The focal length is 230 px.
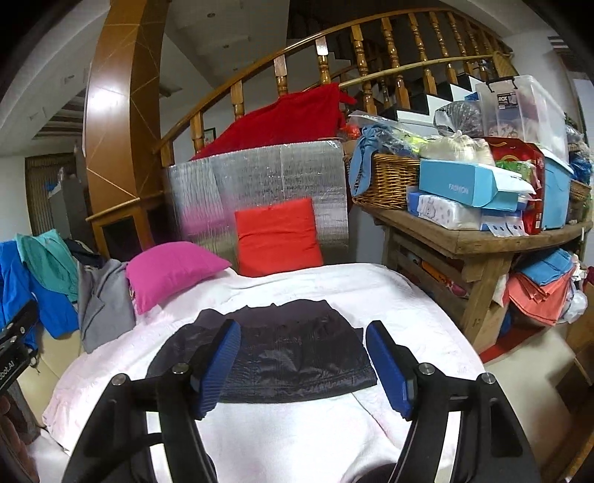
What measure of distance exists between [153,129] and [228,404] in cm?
144.1

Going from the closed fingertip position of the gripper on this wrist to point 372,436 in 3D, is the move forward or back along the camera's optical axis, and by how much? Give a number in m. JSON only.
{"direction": "forward", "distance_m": 0.176}

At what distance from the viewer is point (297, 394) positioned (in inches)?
15.70

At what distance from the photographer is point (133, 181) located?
0.86 meters

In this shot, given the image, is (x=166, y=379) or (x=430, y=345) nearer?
(x=166, y=379)

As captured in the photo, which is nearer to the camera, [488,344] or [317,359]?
[317,359]

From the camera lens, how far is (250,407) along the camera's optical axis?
1.288 feet

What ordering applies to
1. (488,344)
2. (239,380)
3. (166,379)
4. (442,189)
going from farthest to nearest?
(488,344) > (442,189) > (239,380) > (166,379)

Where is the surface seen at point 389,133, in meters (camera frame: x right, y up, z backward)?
(0.315, 0.457, -0.677)

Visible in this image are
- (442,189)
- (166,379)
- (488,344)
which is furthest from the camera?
(488,344)

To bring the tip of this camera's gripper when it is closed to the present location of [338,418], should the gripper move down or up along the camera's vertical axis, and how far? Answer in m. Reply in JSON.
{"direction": "down", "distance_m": 0.259}

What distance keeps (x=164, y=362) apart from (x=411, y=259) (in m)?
1.21

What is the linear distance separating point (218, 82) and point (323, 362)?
464.8 centimetres

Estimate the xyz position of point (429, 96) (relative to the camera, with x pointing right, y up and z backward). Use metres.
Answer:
(0.834, 1.076, -1.015)

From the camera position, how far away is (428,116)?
3.478ft

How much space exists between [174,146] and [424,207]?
176.9 centimetres

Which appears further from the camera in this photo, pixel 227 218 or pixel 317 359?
pixel 227 218

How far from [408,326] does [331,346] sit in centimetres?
25.0

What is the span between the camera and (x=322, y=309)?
638 millimetres

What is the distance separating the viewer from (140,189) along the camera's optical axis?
921 mm

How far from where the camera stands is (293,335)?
1.724 ft

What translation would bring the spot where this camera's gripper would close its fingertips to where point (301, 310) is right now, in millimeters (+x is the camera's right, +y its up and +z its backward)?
(-1, -106, -522)

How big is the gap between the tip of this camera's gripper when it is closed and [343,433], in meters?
0.34

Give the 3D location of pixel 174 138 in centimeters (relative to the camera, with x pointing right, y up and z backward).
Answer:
(-74.8, 72.8, -105.5)

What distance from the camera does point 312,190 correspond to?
115.9cm

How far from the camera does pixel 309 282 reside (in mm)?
884

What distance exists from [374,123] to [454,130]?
1.701 feet
